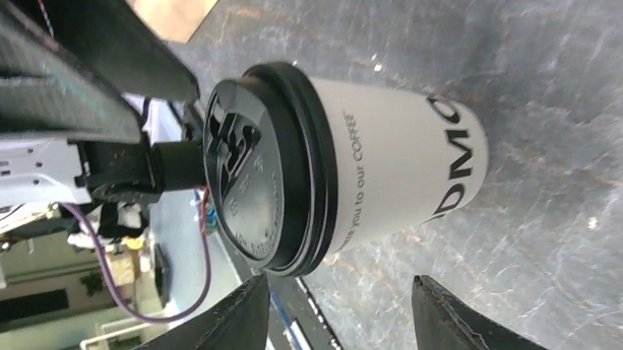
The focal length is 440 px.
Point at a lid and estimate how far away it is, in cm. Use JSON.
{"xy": [255, 152], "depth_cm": 16.7}
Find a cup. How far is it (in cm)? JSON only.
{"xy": [345, 161], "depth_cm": 16.0}
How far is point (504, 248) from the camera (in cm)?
22.3
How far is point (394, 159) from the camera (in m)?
0.177
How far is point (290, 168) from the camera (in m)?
0.155
